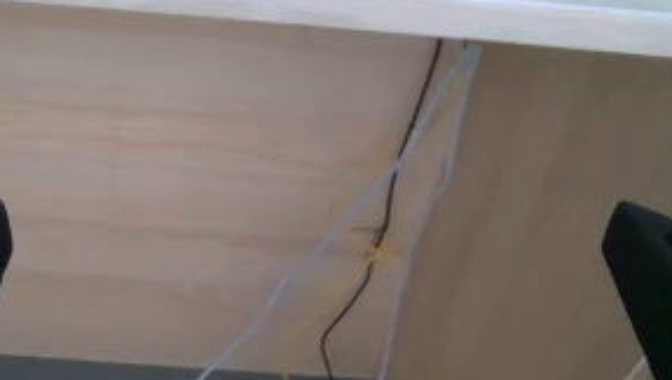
Ranking the point at (284,83) and the point at (141,249) by distance from the camera, which comes out farther?
The point at (141,249).
Please give distance of the point at (141,249) from the point at (284,83). A rough figure will do.
0.35 metres.
Has the point at (595,303) got more than 1 metre of space between it and the camera? Write 1 for yes and 0 for no.
0
What is the distance between the camera and the point at (64,127)? A rough figure will do.
0.95 metres.
